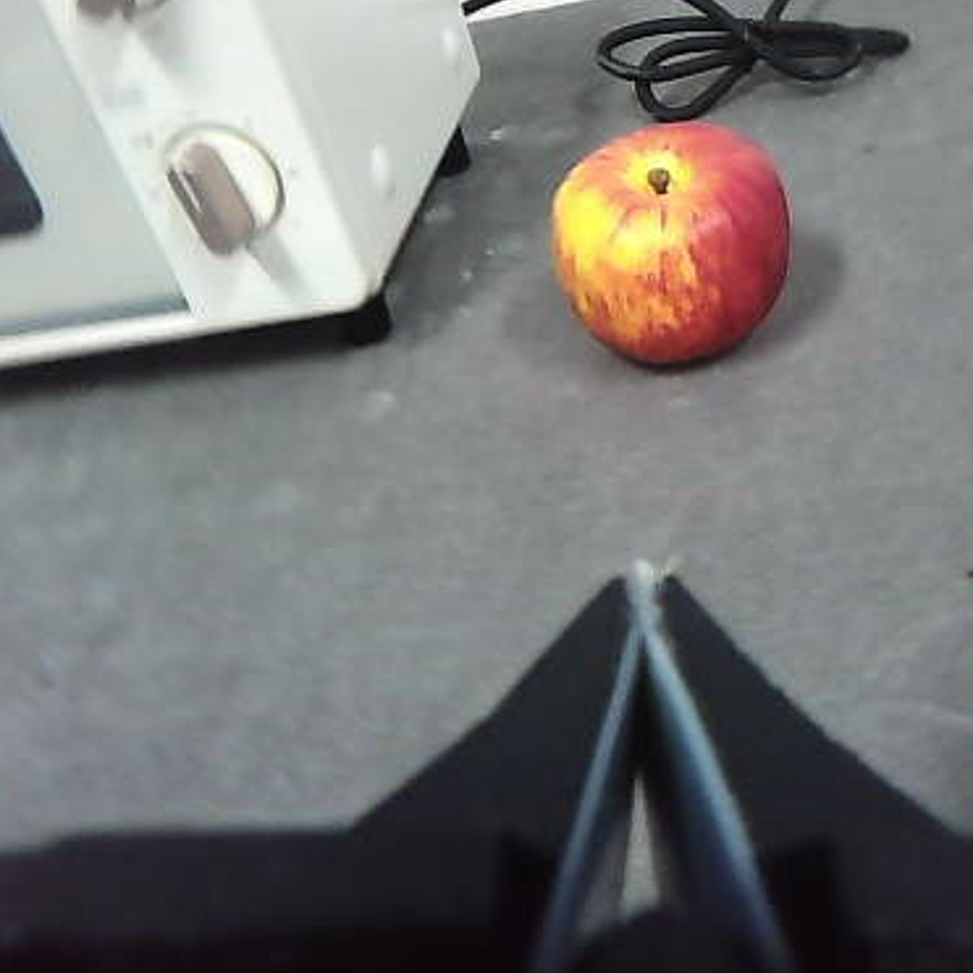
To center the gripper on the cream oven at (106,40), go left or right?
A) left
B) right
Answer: A
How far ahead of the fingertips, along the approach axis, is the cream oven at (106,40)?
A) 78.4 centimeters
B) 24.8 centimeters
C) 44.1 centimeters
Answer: B
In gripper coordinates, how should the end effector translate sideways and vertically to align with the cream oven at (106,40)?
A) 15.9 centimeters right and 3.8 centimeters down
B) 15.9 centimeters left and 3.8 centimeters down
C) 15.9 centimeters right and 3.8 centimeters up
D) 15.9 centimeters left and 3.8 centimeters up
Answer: D
